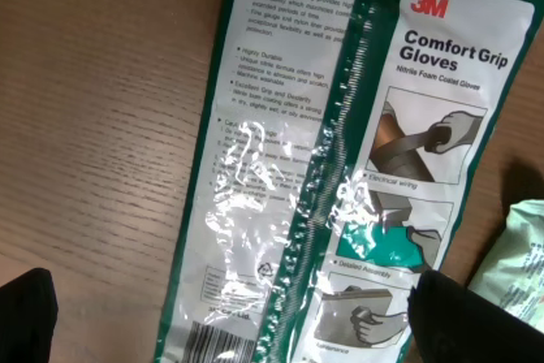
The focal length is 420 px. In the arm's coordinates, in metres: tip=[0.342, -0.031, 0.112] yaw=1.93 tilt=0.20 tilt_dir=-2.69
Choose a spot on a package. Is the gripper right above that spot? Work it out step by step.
Package: at (387, 1)
Going straight down, the gripper lands at: (232, 157)
Offset right in the image ≈ 0.066 m
Offset up in the image ≈ 0.069 m
Image right, in the arm's axes = (cos(yaw), sin(yaw)) = (cos(1.93), sin(1.93)) = (-0.352, 0.936)
Image up, in the arm's axes = (-sin(yaw), cos(yaw)) = (-0.936, -0.352)
Move = offset right × image right + offset up × image up = 0.066 × (-0.352, 0.936) + 0.069 × (-0.936, -0.352) = (-0.088, 0.037) m
New position = tip + move = (0.342, -0.031) + (-0.088, 0.037) = (0.254, 0.006) m
Length of the move = √((-0.088)² + 0.037²) = 0.095 m
Lined up (within 0.02 m)? 0.095 ≥ 0.02, so no
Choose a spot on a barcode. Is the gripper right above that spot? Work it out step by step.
Barcode: at (219, 351)
Going straight down, the gripper lands at: (232, 157)
Offset right in the image ≈ -0.006 m
Offset up in the image ≈ -0.111 m
Image right, in the arm's axes = (cos(yaw), sin(yaw)) = (cos(1.93), sin(1.93)) = (-0.352, 0.936)
Image up, in the arm's axes = (-sin(yaw), cos(yaw)) = (-0.936, -0.352)
Move = offset right × image right + offset up × image up = -0.006 × (-0.352, 0.936) + (-0.111) × (-0.936, -0.352) = (0.106, 0.033) m
New position = tip + move = (0.342, -0.031) + (0.106, 0.033) = (0.448, 0.002) m
Length of the move = √(0.106² + 0.033²) = 0.111 m
Lined up (within 0.02 m)? 0.111 ≥ 0.02, so no
